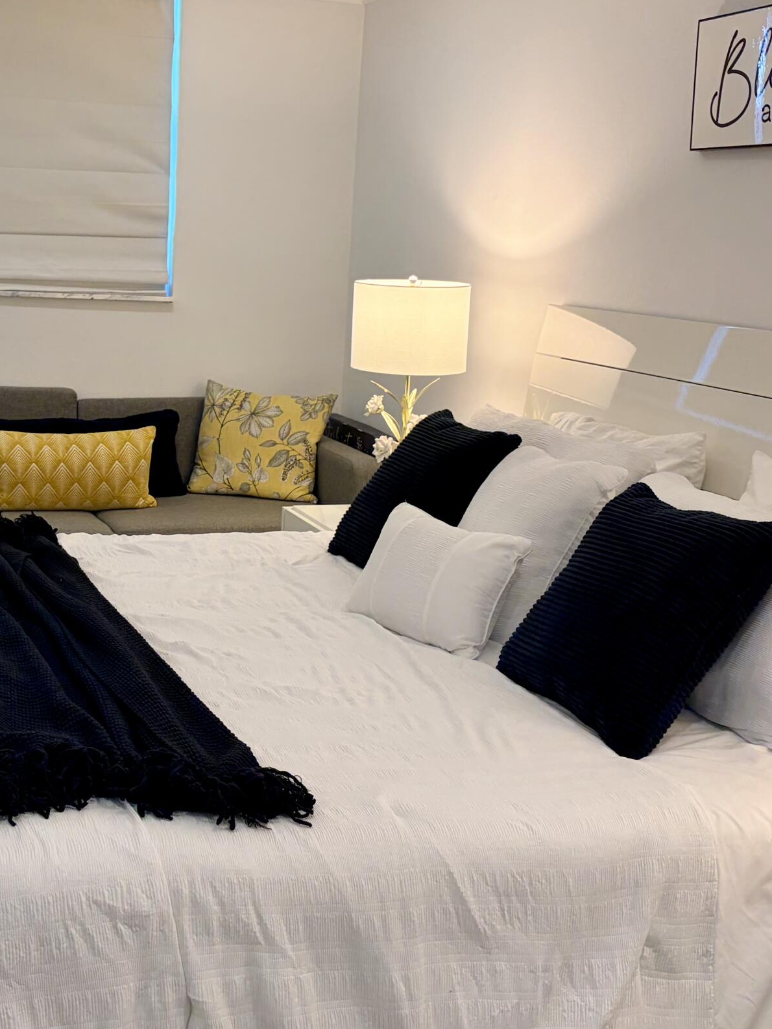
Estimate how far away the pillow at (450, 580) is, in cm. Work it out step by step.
Edge pixels: (375, 543), (498, 602)
Physical span ≈ 28.4 cm
Span in the image = √((498 − 375)² + (602 − 543)²) = 136 px
Focal length ≈ 1460 px
Depth = focal length × physical span / span in the image = 1460 × 28.4 / 136 = 304.9 cm
